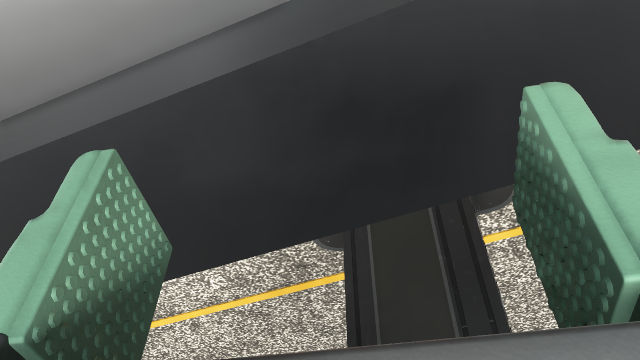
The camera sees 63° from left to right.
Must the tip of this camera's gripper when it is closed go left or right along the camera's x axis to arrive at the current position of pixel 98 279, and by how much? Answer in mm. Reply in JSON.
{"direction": "left", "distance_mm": 48}

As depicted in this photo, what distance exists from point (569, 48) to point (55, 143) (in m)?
0.186

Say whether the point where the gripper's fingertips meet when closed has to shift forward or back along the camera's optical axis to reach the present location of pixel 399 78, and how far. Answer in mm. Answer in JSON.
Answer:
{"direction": "forward", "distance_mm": 46}

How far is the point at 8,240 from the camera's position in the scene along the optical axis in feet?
0.769

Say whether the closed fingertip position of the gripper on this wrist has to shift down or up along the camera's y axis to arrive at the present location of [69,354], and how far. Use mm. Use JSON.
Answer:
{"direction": "down", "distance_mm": 33}

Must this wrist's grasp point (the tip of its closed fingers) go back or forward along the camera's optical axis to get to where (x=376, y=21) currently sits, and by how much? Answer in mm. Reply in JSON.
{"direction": "forward", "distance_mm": 32}

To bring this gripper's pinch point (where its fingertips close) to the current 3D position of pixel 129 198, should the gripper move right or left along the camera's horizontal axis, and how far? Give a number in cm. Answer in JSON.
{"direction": "left", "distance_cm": 4.8}

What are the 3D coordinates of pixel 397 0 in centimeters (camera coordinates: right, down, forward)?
(2.4, -5.7, 16.3)

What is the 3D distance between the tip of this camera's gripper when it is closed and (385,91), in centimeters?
6.2

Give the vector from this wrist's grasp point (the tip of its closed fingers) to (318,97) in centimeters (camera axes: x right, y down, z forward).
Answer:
(-0.1, -2.8, 5.1)

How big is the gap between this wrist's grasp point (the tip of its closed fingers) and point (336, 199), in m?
0.086

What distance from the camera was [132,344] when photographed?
0.397 ft

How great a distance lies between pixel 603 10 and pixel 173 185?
16.5 cm

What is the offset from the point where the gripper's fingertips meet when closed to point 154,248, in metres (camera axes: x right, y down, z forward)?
(-0.045, 0.019, 0.006)

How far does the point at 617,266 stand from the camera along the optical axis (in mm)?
76

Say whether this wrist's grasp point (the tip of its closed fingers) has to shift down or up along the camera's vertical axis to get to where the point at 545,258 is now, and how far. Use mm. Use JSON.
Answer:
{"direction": "down", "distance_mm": 18}

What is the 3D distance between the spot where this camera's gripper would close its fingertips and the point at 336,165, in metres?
0.073

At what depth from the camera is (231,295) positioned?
67.72 inches

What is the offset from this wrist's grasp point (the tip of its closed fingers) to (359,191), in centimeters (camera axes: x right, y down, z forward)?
(1.5, 0.5, 8.2)

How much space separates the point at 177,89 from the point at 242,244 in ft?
0.270
